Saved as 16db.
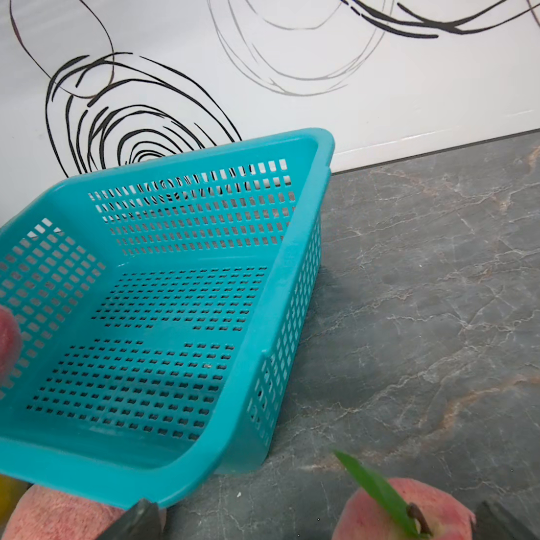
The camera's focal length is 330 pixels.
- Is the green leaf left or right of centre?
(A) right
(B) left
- (A)
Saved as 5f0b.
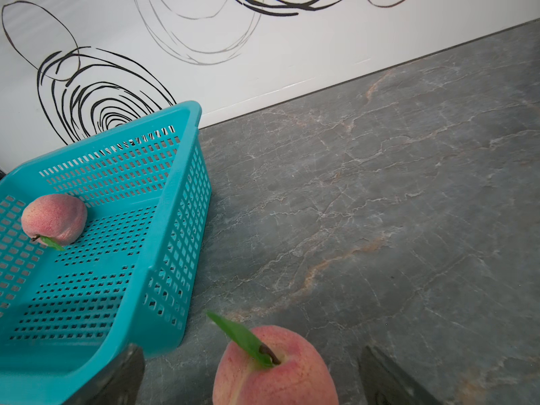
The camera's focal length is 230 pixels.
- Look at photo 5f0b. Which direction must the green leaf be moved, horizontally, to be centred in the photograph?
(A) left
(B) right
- (B)
